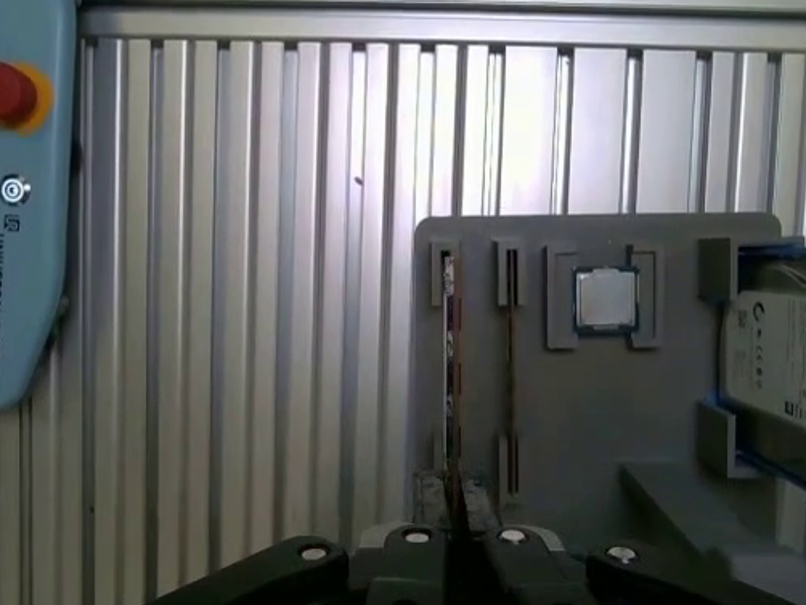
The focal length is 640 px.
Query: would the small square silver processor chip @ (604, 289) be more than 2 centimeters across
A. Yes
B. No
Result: A.
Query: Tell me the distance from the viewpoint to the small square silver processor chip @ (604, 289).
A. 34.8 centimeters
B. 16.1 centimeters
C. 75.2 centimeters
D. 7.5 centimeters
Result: A.
